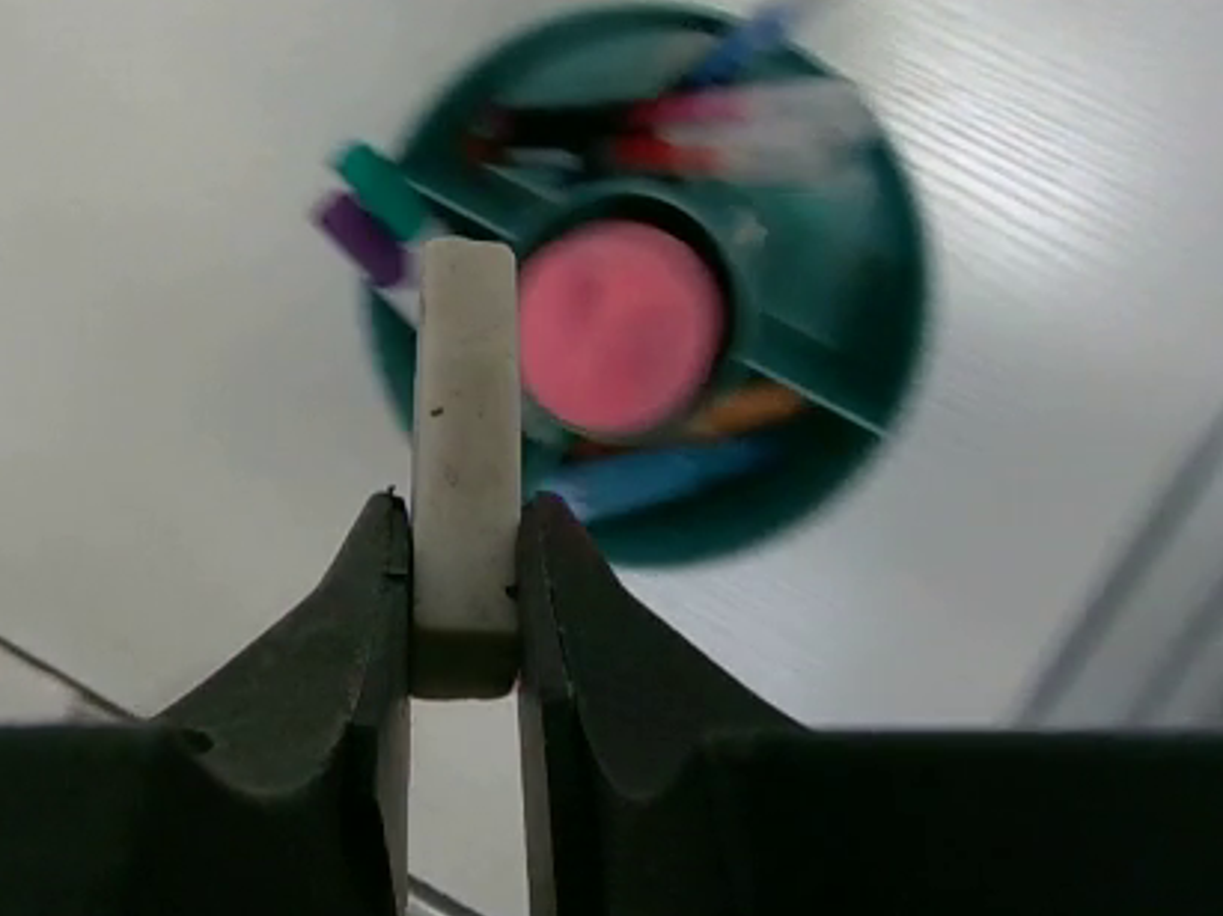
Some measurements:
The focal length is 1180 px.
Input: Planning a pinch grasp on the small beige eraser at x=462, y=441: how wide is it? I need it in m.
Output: Something like 0.012 metres.
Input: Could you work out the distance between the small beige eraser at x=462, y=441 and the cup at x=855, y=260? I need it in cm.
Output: Best guess: 24.8 centimetres.
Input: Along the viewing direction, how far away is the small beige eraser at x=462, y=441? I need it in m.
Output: 0.137 metres or so.
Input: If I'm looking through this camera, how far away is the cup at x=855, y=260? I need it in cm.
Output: Approximately 35.4 centimetres.
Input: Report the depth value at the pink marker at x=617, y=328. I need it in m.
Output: Estimated at 0.238 metres.
